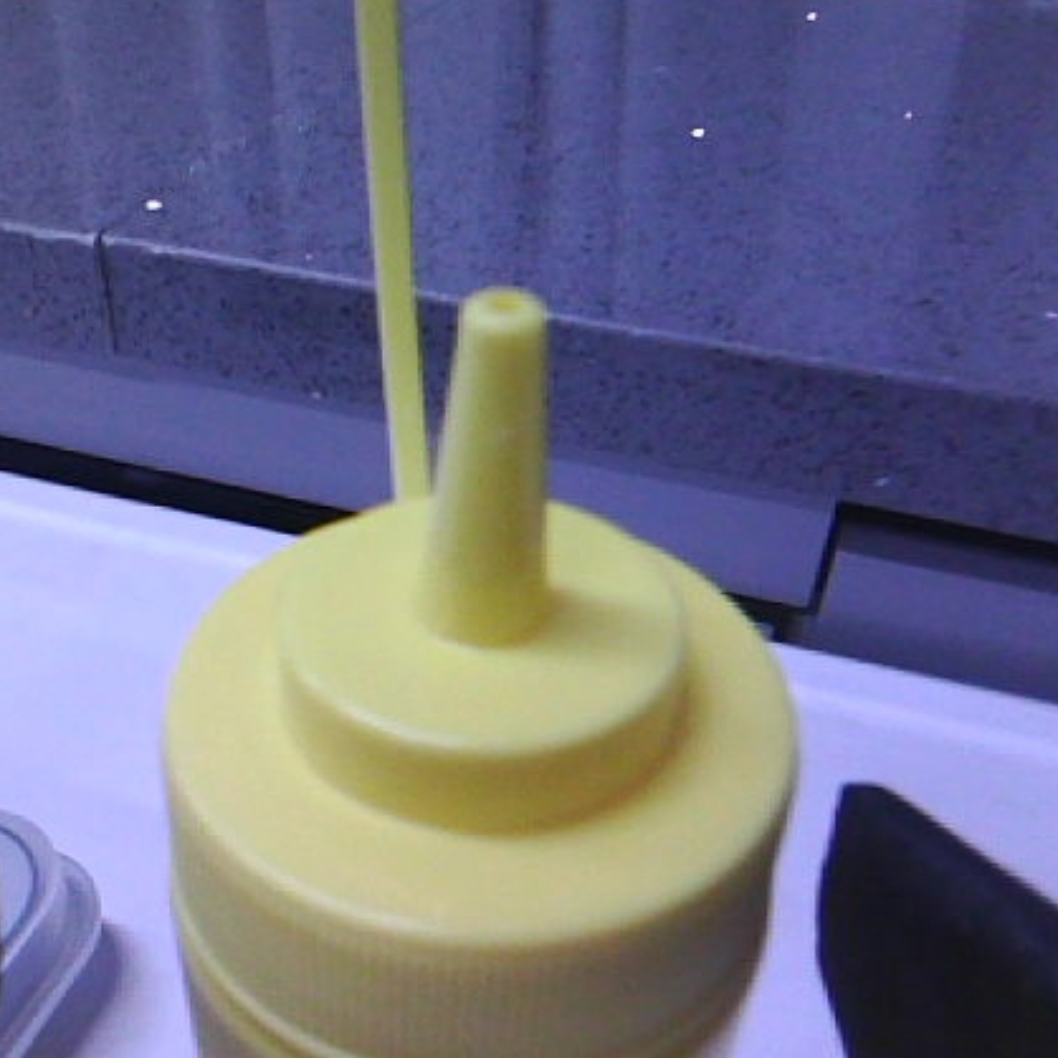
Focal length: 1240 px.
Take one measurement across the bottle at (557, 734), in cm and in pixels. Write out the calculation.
Physical size: about 5.6 cm
Edges: (165, 734), (793, 734)
Size in pixels = 793 - 165 = 628 px
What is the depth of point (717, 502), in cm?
36.3
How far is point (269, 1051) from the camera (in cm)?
10.9
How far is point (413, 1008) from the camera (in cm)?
9.5
